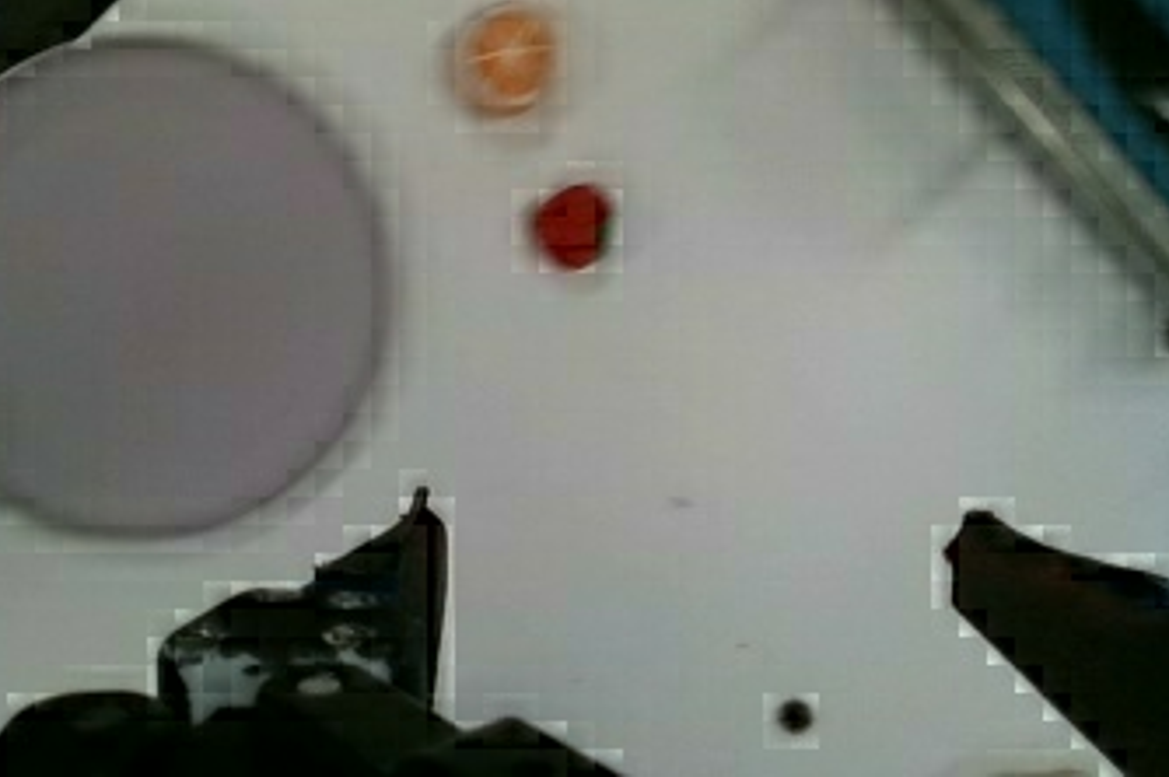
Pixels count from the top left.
Determine which object is narrower in real life: the small round red fruit at [575, 229] or the large lilac plate at [141, 285].
Answer: The small round red fruit.
As the camera sees it, how much left or right, up or down, and forward or back does the large lilac plate at [141, 285] need to travel to get to the small round red fruit at [575, 229]?
Answer: 0.219 meters right / 0.028 meters up / 0.002 meters back.
